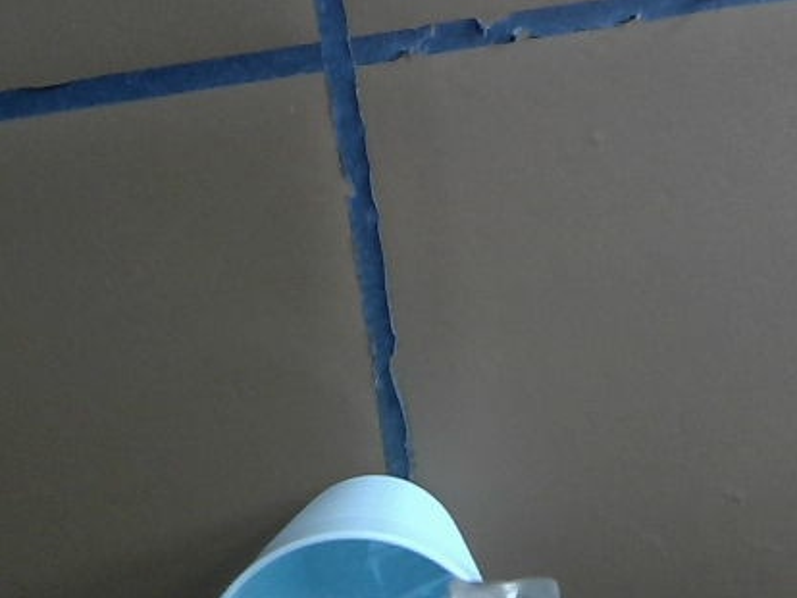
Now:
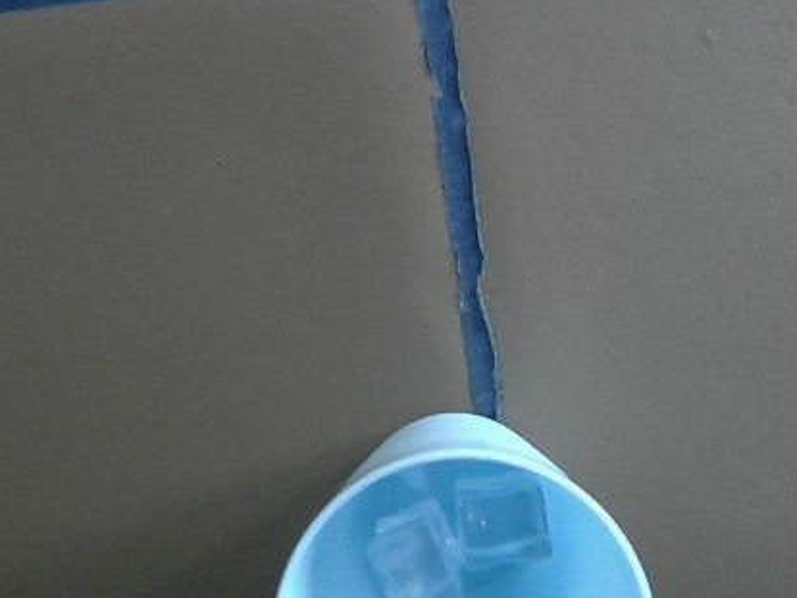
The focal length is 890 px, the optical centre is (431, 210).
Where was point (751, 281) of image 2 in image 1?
[636, 357]
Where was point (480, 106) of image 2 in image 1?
[390, 204]
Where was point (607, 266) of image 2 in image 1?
[506, 346]
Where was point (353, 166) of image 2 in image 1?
[277, 260]
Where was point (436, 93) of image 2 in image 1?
[350, 193]
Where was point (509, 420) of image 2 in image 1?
[421, 482]
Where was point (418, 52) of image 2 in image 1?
[334, 157]
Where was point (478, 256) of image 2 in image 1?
[390, 338]
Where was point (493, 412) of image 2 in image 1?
[406, 476]
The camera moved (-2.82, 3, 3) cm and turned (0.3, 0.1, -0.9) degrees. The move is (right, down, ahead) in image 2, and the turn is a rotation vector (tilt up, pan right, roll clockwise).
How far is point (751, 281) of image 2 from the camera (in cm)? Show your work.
Match in image 1: (636, 357)
Lens distortion: small
With the camera's turn undone = (636, 357) rotated by (-0.3, -0.1, 0.9) degrees = (632, 365)
Parallax in x = 632 - 751 = -119 px
Pixels from centre = 632 - 431 = 201 px
Depth = (focal length · move right - pixels from centre · move ahead) / parallax = (890 · (-2.82) - 201 · 3) / (-119) = (-2509.8 - 603) / (-119) = -3112.8 / (-119) = 26.2 cm
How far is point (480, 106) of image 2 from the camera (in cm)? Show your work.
Match in image 1: (390, 204)
Lens distortion: small
With the camera's turn undone = (390, 204) rotated by (-0.3, -0.1, 0.9) degrees = (389, 208)
Parallax in y = 208 - 106 = 102 px
Pixels from centre = 208 - 210 = -2 px
Depth = (focal length · move down - pixels from centre · move ahead) / parallax = (890 · 3 - (-2) · 3) / 102 = (2670 - (-6)) / 102 = 2676 / 102 = 26.2 cm
